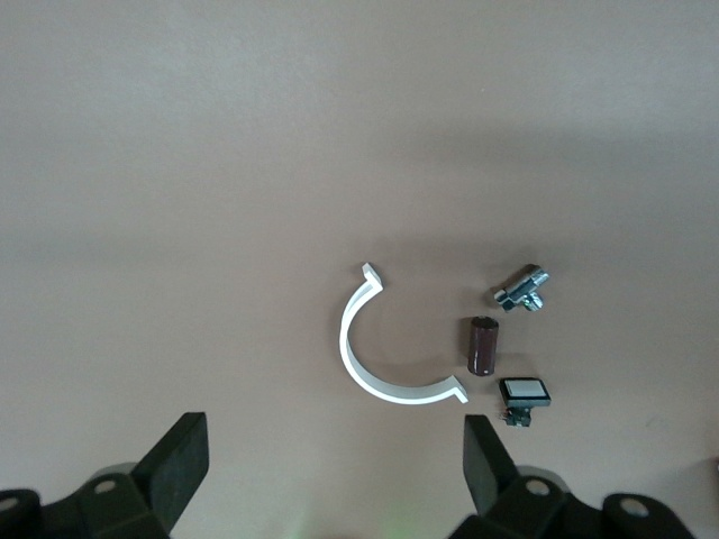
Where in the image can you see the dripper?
I don't see the dripper anywhere in the frame.
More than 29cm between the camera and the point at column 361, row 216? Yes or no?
Yes
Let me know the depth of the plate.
The camera can't see the plate from here.
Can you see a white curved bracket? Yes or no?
Yes
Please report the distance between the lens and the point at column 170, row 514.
12.5cm
